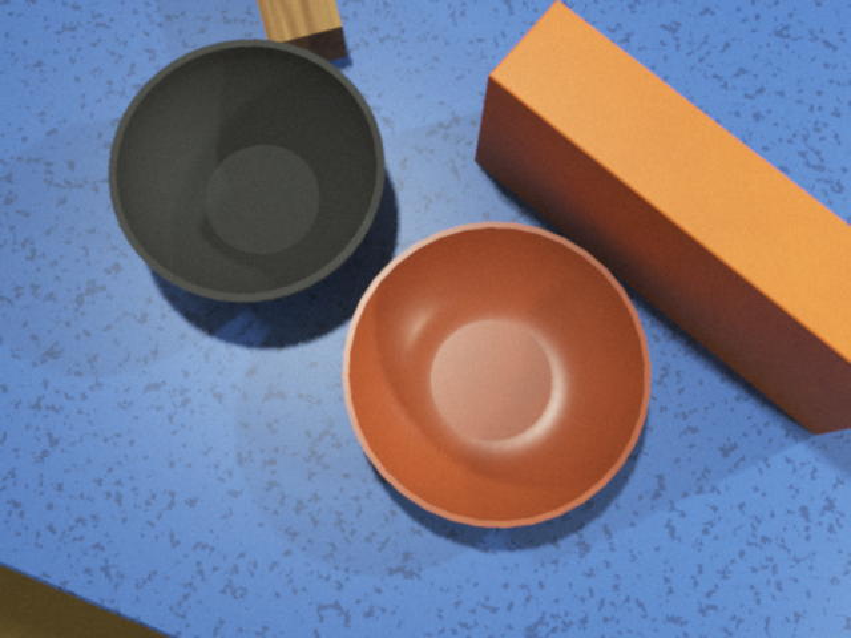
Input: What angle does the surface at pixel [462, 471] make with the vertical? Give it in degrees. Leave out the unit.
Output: 51
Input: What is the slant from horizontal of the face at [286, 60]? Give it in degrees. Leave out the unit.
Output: 76
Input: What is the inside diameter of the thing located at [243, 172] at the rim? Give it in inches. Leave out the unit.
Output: 5.1
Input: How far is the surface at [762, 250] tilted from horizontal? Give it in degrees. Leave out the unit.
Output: 0
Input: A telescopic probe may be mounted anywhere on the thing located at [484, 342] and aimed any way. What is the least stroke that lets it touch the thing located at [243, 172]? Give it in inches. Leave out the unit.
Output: 0.7
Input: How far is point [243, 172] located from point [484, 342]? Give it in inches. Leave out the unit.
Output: 6.4
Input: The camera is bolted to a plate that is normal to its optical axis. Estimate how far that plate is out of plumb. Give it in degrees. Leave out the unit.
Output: 79
